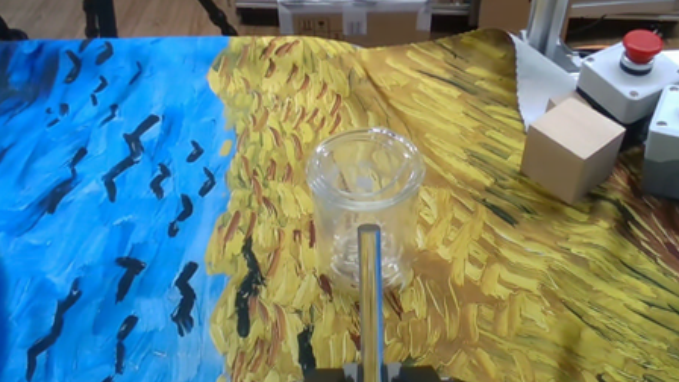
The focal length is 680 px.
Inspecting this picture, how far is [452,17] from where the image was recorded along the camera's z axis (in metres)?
2.15

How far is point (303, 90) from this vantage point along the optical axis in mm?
715

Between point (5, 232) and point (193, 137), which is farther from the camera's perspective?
point (193, 137)

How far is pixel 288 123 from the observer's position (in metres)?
0.68

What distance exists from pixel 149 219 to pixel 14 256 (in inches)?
4.20

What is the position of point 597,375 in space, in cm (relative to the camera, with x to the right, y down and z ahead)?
(18.5, 13.2, 48.3)

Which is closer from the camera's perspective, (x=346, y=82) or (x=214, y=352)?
(x=214, y=352)

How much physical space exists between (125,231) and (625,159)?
1.494 feet

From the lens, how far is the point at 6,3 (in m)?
2.40

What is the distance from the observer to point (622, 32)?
2.12 meters

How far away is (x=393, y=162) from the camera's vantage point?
19.32 inches

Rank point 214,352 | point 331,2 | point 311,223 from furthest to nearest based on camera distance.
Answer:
point 331,2, point 311,223, point 214,352

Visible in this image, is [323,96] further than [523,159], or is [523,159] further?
[323,96]

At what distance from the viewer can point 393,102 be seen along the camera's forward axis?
0.70 m

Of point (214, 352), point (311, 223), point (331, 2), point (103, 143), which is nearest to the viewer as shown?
point (214, 352)

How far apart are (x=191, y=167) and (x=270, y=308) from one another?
177 millimetres

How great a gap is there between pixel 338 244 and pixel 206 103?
276 millimetres

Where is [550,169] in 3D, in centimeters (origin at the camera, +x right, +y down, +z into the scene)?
(18.6, -1.9, 59.1)

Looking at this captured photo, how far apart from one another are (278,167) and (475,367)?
0.855 ft

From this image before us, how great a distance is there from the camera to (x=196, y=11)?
7.670ft

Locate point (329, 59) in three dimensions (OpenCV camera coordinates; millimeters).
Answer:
(-10, -142, 740)

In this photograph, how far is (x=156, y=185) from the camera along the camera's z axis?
62.7 centimetres

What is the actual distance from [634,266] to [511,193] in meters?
0.12
